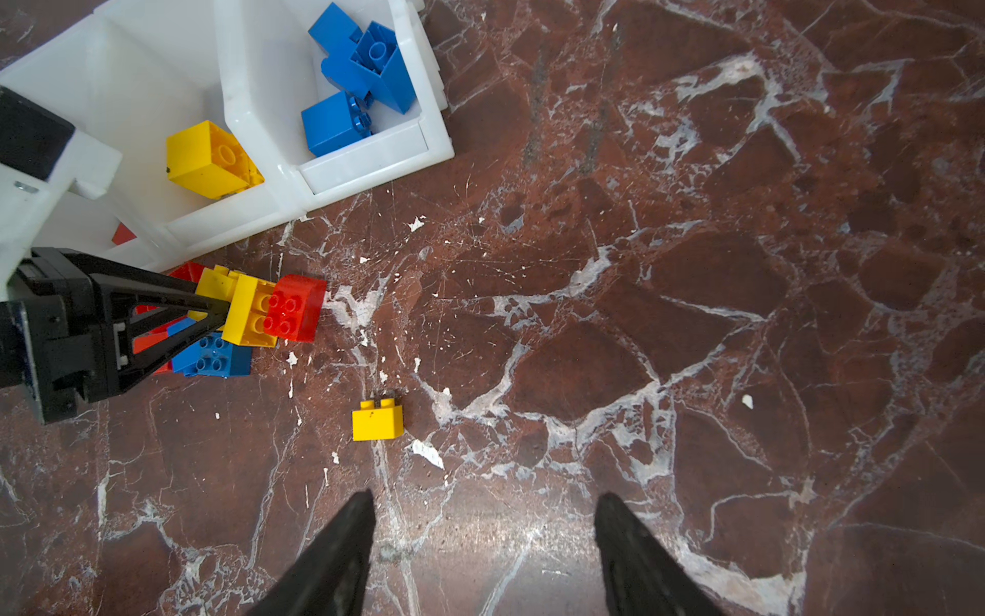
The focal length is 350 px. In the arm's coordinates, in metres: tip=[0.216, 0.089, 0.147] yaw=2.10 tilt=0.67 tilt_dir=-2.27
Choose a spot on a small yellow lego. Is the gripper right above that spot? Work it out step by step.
Small yellow lego: at (377, 424)
Where the gripper would land: (533, 424)
Error right in the image ≈ -0.104 m
Error up in the image ≈ -0.002 m
Image right, in the arm's axes = (cos(yaw), sin(yaw)) = (cos(2.10), sin(2.10)) = (-0.505, 0.863)
Image up, in the arm's axes = (-sin(yaw), cos(yaw)) = (-0.863, -0.505)
Move = error right * image right + error up * image up = -0.104 * (-0.505, 0.863) + (-0.002) * (-0.863, -0.505) = (0.054, -0.089) m
Target = tip + move = (0.216, 0.089) + (0.054, -0.089) = (0.270, 0.000) m
Length of the move = sqrt(0.054^2 + (-0.089)^2) = 0.104 m
Lined up (within 0.02 m)? 0.104 >= 0.02, so no
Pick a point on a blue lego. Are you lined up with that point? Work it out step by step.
Blue lego: at (336, 120)
Where the gripper would land: (533, 424)
Error right in the image ≈ -0.132 m
Error up in the image ≈ 0.202 m
Image right, in the arm's axes = (cos(yaw), sin(yaw)) = (cos(2.10), sin(2.10)) = (-0.505, 0.863)
Image up, in the arm's axes = (-sin(yaw), cos(yaw)) = (-0.863, -0.505)
Move = error right * image right + error up * image up = -0.132 * (-0.505, 0.863) + 0.202 * (-0.863, -0.505) = (-0.108, -0.216) m
Target = tip + move = (0.216, 0.089) + (-0.108, -0.216) = (0.108, -0.127) m
Length of the move = sqrt((-0.108)^2 + (-0.216)^2) = 0.241 m
Lined up (within 0.02 m)? 0.241 >= 0.02, so no
